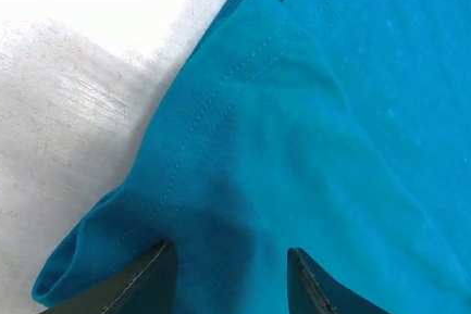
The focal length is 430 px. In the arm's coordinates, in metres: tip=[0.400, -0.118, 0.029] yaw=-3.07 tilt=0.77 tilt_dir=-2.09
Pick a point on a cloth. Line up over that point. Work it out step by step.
Cloth: at (380, 110)
Going straight down, the gripper lands at: (213, 244)
Gap right in the image: about 0.078 m
Gap up in the image: about 0.048 m
Image right, in the arm's axes = (cos(yaw), sin(yaw)) = (cos(-3.07), sin(-3.07)) = (-0.997, -0.072)
Image up, in the arm's axes = (-sin(yaw), cos(yaw)) = (0.072, -0.997)
Move = gap right * image right + gap up * image up = 0.078 * (-0.997, -0.072) + 0.048 * (0.072, -0.997) = (-0.074, -0.053) m
Target = tip + move = (0.400, -0.118) + (-0.074, -0.053) = (0.326, -0.171) m
Distance to move = sqrt((-0.074)^2 + (-0.053)^2) = 0.091 m
Lined up to begin with (within 0.02 m)? 0.091 >= 0.02, so no
